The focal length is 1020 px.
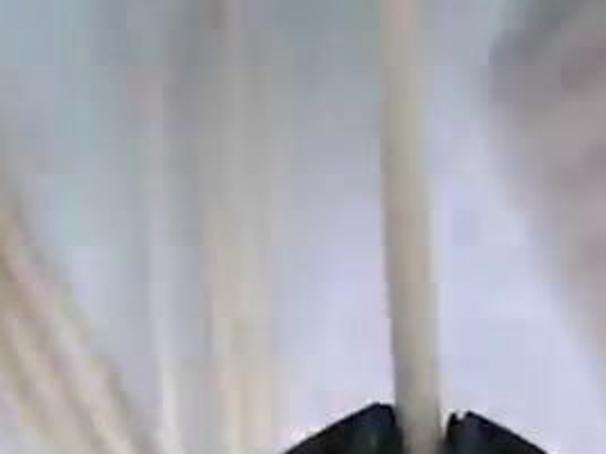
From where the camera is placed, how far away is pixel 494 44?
251 mm

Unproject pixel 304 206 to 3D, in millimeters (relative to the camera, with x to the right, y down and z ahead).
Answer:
(0, -5, 239)

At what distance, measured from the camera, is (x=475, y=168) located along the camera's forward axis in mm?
245

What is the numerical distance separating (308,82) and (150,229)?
0.049m

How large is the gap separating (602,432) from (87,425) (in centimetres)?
12.1

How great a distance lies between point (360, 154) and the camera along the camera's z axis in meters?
0.242

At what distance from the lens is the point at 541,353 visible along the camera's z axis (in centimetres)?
24.5

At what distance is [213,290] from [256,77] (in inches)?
1.94

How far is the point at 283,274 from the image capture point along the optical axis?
0.237 metres

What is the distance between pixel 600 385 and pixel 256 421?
8.5cm

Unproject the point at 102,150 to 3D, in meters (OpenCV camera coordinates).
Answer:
(-0.043, -0.016, 0.231)

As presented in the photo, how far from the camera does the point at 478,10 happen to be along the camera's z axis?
0.250 metres

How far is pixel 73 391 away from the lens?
0.743 feet

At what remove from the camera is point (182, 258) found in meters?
0.233

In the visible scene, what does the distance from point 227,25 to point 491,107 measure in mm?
65

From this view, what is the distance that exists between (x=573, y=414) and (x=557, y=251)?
4.1 centimetres

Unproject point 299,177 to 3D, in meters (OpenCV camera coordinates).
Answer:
(-0.001, -0.011, 0.239)

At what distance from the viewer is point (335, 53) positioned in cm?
24.2
